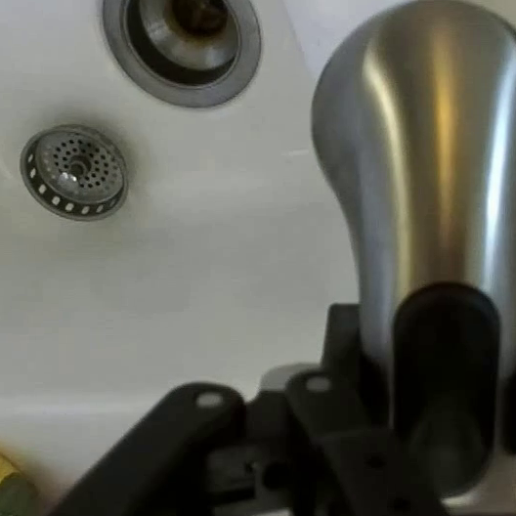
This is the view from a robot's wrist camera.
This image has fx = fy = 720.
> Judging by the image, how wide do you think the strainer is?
About 3 inches.
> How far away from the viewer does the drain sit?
About 20 inches.
